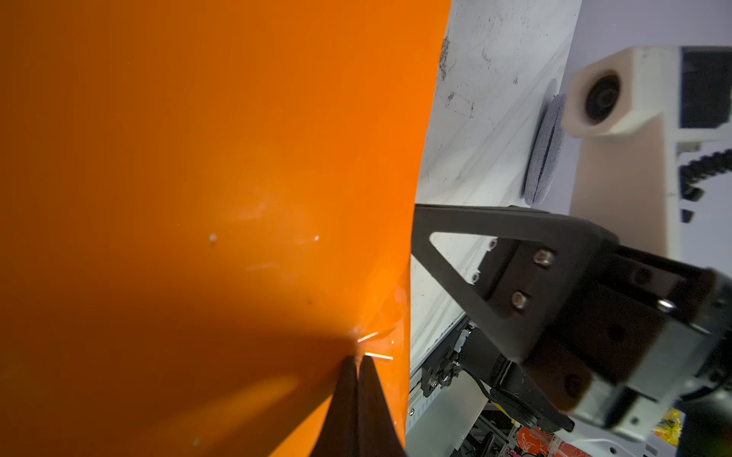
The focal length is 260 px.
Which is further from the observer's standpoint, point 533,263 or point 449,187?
point 449,187

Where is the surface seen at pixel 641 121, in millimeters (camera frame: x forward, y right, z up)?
(108, 118, 41)

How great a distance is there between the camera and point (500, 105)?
0.282 meters

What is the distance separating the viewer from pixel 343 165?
0.199ft

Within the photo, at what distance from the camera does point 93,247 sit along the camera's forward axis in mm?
45

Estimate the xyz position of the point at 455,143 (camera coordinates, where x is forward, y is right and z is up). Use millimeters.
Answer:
(242, 90, 73)

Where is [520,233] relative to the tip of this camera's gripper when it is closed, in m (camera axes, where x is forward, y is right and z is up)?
(0.019, 0.072, 0.048)

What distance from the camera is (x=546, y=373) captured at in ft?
0.351

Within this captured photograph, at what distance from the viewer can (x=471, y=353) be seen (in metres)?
0.396

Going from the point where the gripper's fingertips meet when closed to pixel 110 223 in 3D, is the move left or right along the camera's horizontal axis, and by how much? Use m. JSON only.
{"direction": "left", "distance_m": 0.043}

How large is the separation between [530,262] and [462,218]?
0.038 m

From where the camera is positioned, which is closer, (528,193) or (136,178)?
(136,178)

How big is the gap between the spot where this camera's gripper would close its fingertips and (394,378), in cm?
2.6

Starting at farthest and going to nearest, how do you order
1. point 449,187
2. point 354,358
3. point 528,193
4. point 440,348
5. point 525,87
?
point 528,193, point 440,348, point 525,87, point 449,187, point 354,358

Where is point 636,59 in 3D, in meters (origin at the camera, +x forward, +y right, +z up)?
(0.105, 0.114, 0.063)

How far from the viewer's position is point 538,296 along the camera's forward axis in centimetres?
11.4

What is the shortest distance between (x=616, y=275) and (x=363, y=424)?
0.387ft

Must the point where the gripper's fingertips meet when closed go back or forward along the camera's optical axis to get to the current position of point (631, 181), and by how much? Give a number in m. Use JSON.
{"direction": "forward", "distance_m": 0.020}

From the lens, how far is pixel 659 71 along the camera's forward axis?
0.335 ft

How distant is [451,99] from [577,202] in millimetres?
126

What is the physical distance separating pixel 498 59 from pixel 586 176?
176mm

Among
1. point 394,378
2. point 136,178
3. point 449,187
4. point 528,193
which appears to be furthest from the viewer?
point 528,193

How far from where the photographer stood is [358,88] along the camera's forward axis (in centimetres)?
5.8

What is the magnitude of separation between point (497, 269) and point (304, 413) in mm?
110

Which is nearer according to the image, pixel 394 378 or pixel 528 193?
pixel 394 378

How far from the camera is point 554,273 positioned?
0.111 m

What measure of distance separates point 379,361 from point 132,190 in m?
0.093
